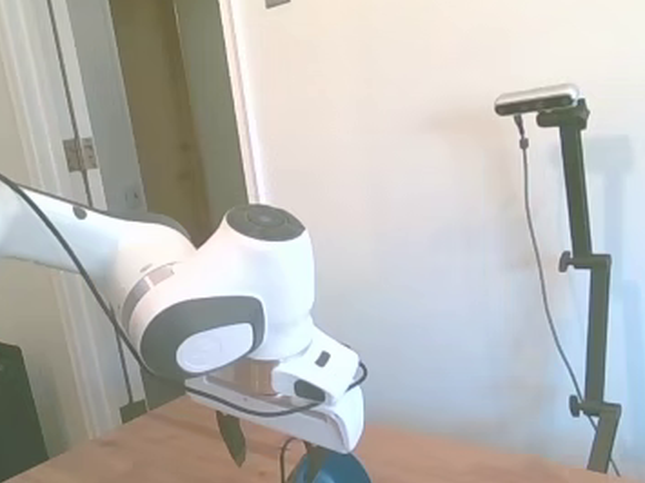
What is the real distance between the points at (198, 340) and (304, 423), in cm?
18.9
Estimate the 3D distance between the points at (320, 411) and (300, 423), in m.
0.033
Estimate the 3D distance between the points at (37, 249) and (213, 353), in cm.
17.4
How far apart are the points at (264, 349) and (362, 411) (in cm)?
13.6
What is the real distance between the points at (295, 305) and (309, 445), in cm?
19.2
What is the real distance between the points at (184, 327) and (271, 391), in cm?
14.4
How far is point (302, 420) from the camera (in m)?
0.734
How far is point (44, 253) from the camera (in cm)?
61.7
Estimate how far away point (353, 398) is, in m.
0.711
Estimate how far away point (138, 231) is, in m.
0.658
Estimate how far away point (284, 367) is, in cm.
67.9
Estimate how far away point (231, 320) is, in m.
0.599
